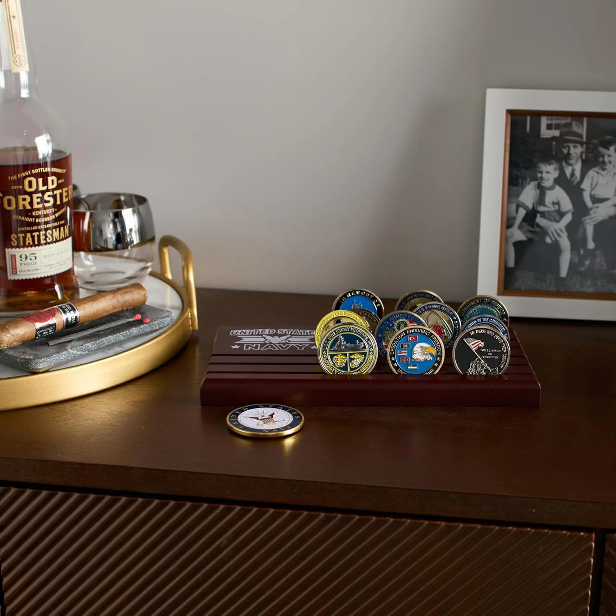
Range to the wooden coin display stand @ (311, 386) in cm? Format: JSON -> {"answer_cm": 92.0}
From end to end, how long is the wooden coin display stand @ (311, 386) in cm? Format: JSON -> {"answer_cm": 25.8}
